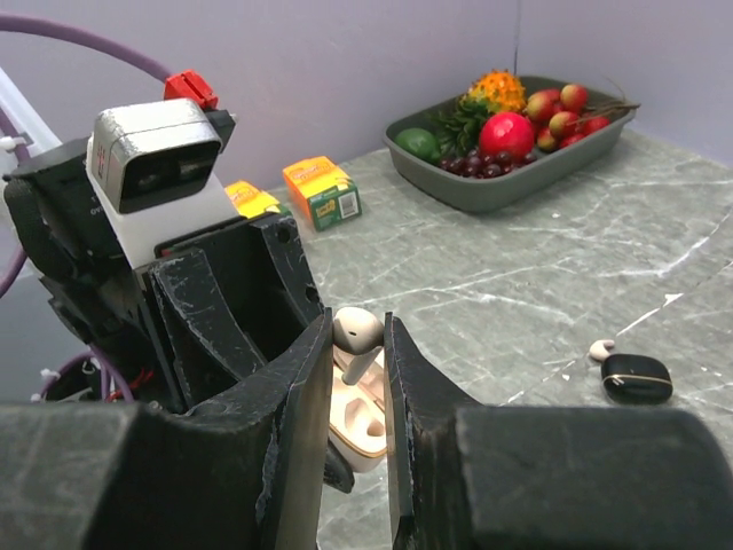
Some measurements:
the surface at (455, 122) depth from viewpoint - 69.7cm
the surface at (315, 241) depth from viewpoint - 61.4cm
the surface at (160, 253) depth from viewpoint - 20.3cm
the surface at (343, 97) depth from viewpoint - 74.9cm
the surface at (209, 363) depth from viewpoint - 20.9cm
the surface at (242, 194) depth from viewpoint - 59.5cm
